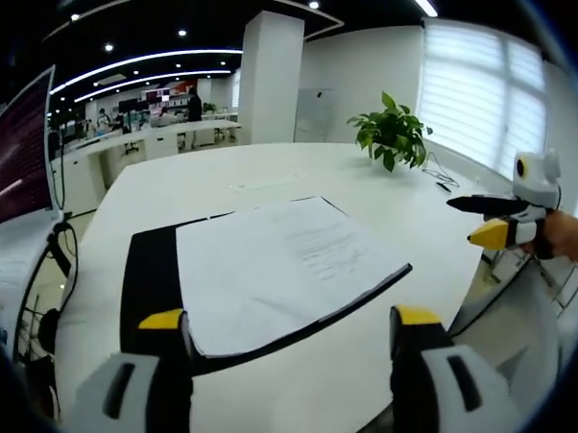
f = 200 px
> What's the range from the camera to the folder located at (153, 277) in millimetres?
261 millimeters
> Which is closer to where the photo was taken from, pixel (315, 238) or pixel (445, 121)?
pixel (315, 238)
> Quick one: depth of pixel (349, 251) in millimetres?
349 millimeters
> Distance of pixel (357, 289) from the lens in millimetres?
271 millimeters
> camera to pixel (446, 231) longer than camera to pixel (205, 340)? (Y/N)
Y
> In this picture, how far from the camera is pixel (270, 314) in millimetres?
234 millimeters
